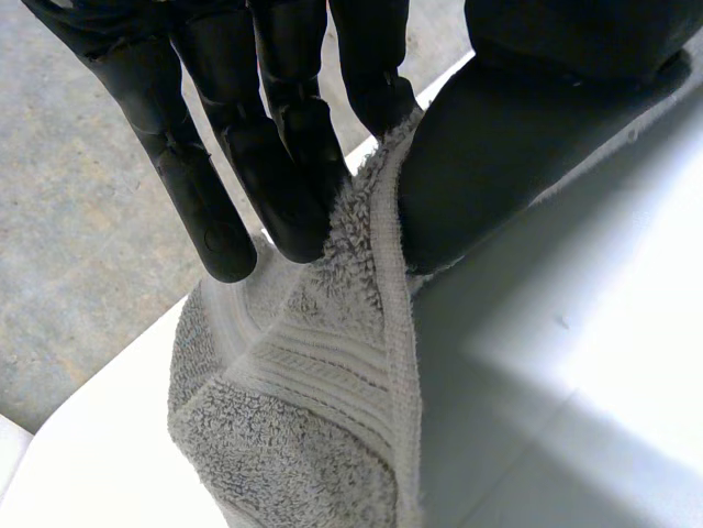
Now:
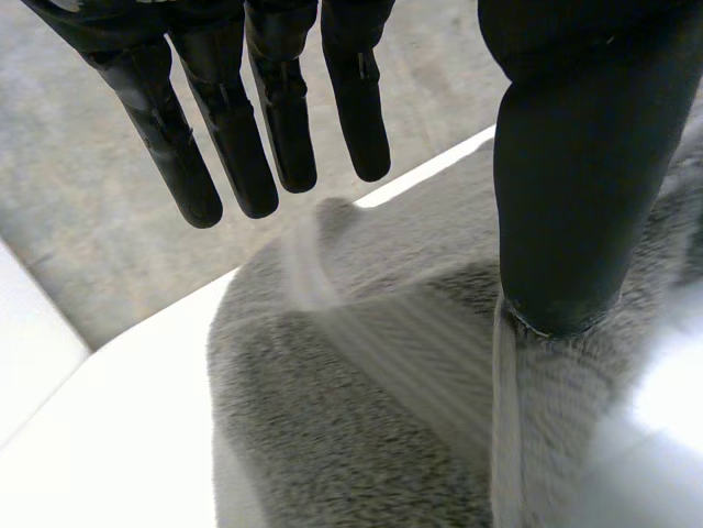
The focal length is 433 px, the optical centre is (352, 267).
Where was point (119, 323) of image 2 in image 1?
[55, 396]
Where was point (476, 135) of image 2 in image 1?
[369, 138]
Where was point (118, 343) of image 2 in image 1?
[61, 417]
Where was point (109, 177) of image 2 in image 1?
[7, 249]
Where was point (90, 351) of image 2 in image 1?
[30, 436]
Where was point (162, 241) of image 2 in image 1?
[83, 302]
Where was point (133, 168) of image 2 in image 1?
[33, 235]
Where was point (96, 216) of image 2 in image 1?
[1, 292]
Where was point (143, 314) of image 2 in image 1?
[80, 379]
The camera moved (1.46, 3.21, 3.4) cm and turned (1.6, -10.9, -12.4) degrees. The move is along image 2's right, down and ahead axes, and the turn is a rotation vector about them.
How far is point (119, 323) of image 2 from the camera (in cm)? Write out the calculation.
Same point in image 1: (55, 396)
Lens distortion: small
Corrected for the turn = (55, 396) rotated by (-1.6, 10.9, 12.4) degrees = (142, 343)
Disparity in x = 142 - 119 = 23 px
Pixels from centre = 142 - 352 = -210 px
Depth = (focal length * move right - pixels from centre * move ahead) / disparity = (433 * 1.46 - (-210) * 3.4) / 23 = (632.18 - (-714)) / 23 = 1346.18 / 23 = 58.5 cm
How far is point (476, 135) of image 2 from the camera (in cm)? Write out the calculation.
Same point in image 1: (369, 138)
Lens distortion: small
Corrected for the turn = (369, 138) rotated by (-1.6, 10.9, 12.4) degrees = (479, 163)
Disparity in y = 163 - 135 = 28 px
Pixels from centre = 163 - 267 = -104 px
Depth = (focal length * move down - pixels from centre * move ahead) / disparity = (433 * 3.21 - (-104) * 3.4) / 28 = (1389.93 - (-353.6)) / 28 = 1743.53 / 28 = 62.3 cm
